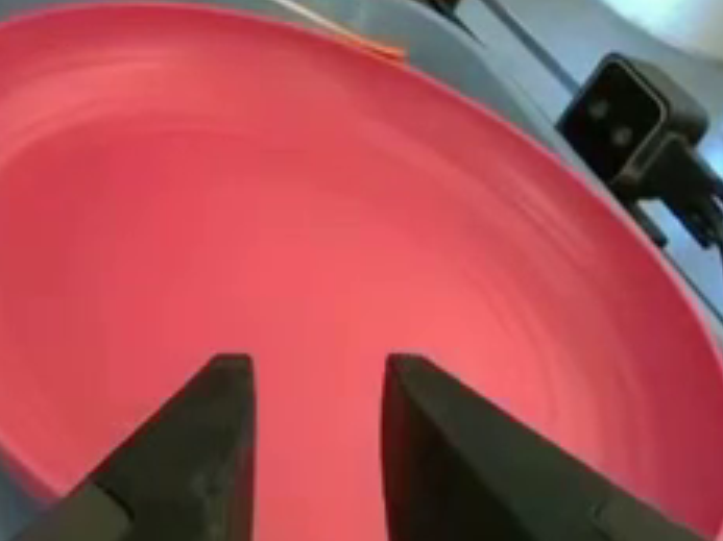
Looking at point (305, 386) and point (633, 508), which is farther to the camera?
point (305, 386)

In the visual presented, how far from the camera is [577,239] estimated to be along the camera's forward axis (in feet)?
1.194

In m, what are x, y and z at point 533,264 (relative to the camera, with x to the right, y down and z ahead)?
(0.058, -0.003, 0.362)

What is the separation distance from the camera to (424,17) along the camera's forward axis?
0.490 meters

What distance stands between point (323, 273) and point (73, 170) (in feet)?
0.285

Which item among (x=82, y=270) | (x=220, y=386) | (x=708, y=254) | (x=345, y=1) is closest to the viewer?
(x=220, y=386)

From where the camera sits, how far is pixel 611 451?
0.318m

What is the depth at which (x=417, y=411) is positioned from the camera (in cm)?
9.3

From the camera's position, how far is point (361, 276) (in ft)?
1.107

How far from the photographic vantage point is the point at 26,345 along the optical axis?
256 mm

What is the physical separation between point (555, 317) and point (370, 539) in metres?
0.124

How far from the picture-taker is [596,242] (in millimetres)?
362

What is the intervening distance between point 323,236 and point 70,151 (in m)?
0.089

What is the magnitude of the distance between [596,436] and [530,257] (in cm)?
6.9

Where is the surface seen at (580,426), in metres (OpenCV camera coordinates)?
(0.065, 0.047, 0.323)

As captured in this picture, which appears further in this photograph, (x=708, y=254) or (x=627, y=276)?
(x=708, y=254)

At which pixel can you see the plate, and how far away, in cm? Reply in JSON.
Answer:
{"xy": [302, 273], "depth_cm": 32.7}

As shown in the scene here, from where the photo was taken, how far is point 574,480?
0.262 ft
